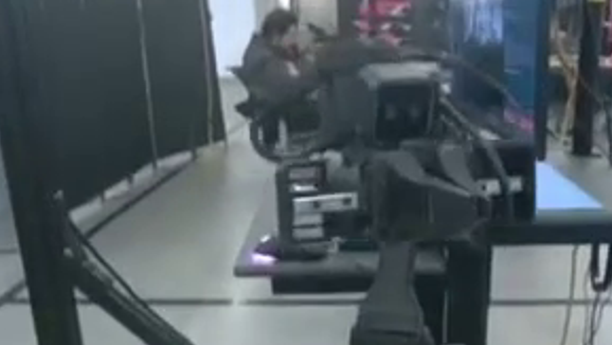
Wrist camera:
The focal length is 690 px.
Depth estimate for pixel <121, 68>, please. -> 4.86 meters.
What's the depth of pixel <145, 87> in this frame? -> Close to 5.03 meters.
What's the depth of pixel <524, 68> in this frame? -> That's 1.04 meters.
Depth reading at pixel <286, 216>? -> It's roughly 0.43 meters from the lens.
